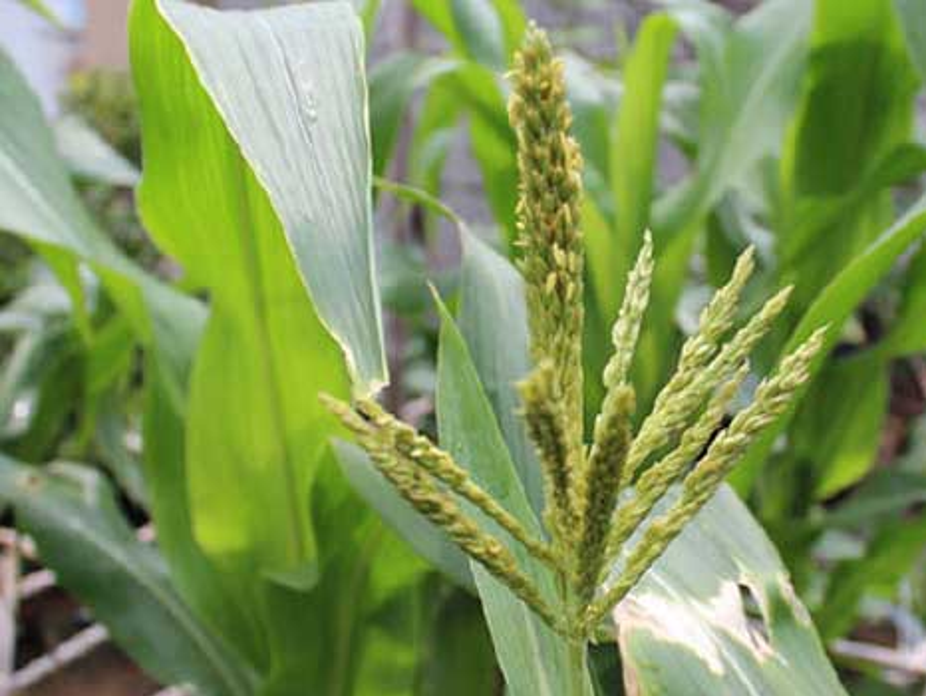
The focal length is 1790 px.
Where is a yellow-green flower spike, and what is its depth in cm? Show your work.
Position in the image: (559, 398)
Opposite edges: (547, 40), (577, 643)
Size in the image = sqrt((577 - 547)**2 + (643 - 40)**2) = 604 px
True size ~ 28.3 cm
Distance = focal length * true size / size in the image = 1790 * 28.3 / 604 = 83.9 cm
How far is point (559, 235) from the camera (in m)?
0.81
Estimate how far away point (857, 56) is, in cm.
152.6
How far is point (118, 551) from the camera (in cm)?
149.2
